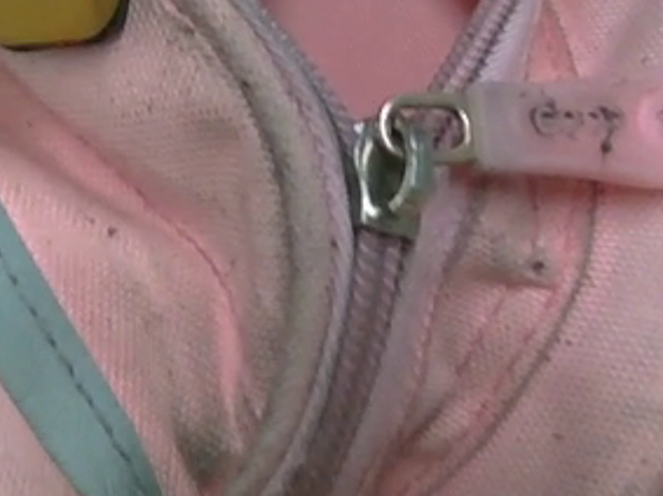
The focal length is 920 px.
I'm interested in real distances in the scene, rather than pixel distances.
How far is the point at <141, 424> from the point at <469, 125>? 0.051 meters
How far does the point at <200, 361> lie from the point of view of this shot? 0.106 meters
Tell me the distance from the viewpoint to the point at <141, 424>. 0.107 meters
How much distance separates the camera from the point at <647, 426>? 0.100 meters
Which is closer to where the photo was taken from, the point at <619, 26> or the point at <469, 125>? the point at <469, 125>
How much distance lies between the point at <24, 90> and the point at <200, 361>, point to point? 0.038 meters
